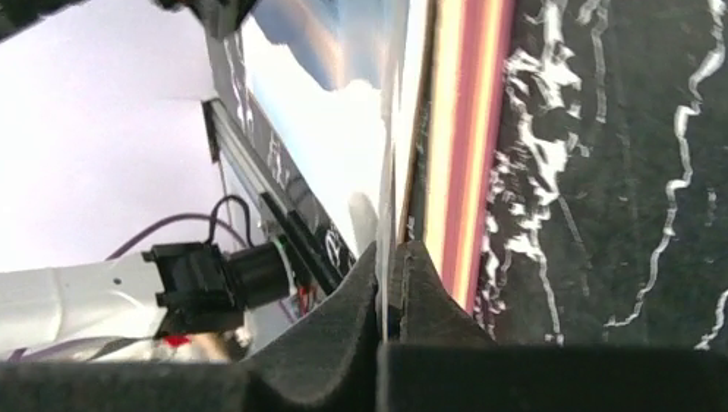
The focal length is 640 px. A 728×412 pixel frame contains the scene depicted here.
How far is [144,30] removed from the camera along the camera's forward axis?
798 millimetres

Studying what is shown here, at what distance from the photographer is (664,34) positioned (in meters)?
0.179

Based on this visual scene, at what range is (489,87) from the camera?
0.870 ft

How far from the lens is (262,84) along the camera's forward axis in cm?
59.1

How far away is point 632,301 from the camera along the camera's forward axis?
0.226 meters

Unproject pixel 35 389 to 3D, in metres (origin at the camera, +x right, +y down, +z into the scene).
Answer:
(-0.017, 0.009, 0.034)

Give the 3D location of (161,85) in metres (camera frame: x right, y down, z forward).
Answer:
(-0.260, -0.157, 0.847)

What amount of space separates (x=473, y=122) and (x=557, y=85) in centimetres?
5.3

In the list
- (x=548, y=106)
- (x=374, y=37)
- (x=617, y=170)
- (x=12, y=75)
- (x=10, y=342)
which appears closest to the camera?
(x=617, y=170)

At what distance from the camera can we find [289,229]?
65.8 centimetres

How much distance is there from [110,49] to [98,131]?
11.2cm

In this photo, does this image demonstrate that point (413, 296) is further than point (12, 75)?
No

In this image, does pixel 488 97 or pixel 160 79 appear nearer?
pixel 488 97

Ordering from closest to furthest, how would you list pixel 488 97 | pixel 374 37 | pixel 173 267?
pixel 488 97
pixel 374 37
pixel 173 267

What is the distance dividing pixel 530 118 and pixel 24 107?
2.381ft

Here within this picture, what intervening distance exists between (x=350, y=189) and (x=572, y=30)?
255 mm

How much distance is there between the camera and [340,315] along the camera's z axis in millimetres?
96

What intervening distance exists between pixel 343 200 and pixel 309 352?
39.3 centimetres

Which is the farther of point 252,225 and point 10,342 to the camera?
point 252,225

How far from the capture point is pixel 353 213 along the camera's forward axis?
0.460 m

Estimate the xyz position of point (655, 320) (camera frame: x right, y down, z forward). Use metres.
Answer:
(0.103, 0.041, 0.217)

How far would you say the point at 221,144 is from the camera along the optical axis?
88.8cm

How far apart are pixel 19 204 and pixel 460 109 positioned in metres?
0.760
